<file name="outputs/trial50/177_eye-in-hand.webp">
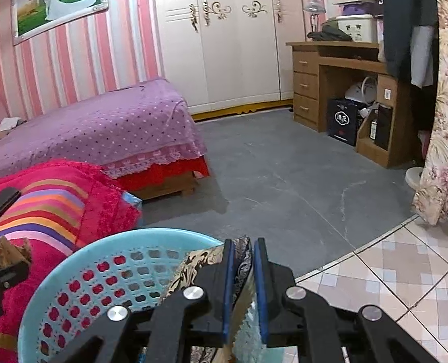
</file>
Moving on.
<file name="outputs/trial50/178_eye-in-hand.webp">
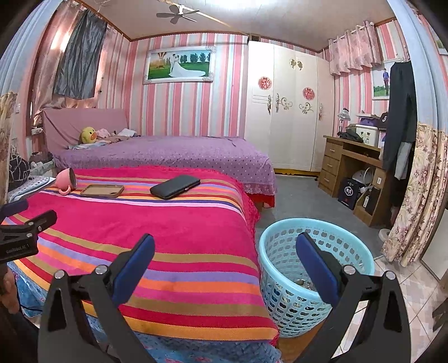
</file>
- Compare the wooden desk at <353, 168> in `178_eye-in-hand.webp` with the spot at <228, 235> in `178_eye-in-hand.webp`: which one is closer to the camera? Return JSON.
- {"value": "spot at <228, 235> in `178_eye-in-hand.webp`"}
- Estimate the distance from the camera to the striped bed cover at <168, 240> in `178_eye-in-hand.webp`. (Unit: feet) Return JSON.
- {"value_ft": 0.9}
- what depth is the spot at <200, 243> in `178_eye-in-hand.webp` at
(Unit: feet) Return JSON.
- {"value_ft": 0.9}
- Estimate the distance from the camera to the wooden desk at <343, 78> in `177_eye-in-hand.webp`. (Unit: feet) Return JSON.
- {"value_ft": 5.4}
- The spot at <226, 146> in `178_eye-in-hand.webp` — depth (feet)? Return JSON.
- {"value_ft": 5.4}
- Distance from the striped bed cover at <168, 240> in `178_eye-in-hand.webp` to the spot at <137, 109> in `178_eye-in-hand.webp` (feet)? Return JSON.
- {"value_ft": 11.0}
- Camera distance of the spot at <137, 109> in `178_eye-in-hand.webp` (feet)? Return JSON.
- {"value_ft": 9.2}
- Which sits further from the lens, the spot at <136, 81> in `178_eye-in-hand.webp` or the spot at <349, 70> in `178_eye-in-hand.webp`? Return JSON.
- {"value": "spot at <136, 81> in `178_eye-in-hand.webp`"}
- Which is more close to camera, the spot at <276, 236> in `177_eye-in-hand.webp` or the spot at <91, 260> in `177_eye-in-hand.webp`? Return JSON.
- {"value": "spot at <91, 260> in `177_eye-in-hand.webp`"}
